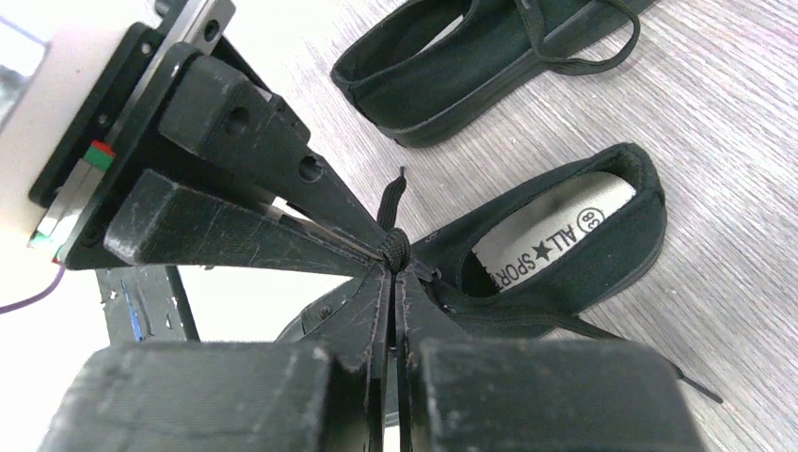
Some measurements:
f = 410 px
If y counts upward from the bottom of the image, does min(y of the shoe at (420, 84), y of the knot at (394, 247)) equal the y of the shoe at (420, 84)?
no

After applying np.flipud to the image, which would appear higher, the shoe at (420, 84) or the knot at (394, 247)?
the knot

